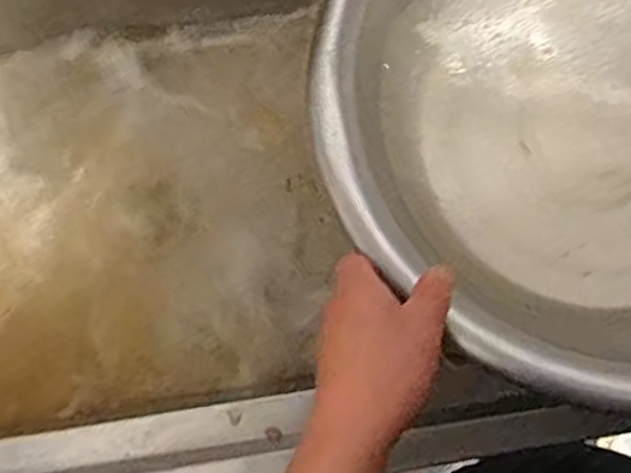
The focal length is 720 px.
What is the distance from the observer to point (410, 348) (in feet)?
1.420

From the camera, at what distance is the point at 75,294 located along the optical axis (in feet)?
2.772

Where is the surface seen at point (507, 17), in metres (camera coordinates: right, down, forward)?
(0.169, -0.192, 0.599)

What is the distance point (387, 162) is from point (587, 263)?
0.183 m

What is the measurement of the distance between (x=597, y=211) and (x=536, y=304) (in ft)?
0.308

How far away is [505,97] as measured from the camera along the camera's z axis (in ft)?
1.951

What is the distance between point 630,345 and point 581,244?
3.39 inches

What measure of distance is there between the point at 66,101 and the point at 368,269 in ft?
1.835

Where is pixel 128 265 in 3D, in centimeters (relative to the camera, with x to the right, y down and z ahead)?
(-21.3, 2.9, 85.6)

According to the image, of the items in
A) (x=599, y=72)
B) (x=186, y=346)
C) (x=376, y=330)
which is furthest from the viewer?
(x=186, y=346)

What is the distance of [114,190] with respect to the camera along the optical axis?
87.0 centimetres

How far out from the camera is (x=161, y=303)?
84.6 cm

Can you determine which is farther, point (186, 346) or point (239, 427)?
point (186, 346)

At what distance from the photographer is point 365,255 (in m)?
0.477

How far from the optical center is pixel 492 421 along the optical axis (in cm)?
57.4

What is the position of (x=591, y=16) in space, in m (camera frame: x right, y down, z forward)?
(0.245, -0.194, 0.597)

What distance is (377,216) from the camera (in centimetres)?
49.6

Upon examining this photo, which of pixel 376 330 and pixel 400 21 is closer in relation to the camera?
pixel 376 330

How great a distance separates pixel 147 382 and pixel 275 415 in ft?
0.838

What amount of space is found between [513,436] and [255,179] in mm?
431

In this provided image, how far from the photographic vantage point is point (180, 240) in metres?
0.861

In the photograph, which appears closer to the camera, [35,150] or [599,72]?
[599,72]

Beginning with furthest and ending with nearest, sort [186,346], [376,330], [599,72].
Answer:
[186,346]
[599,72]
[376,330]
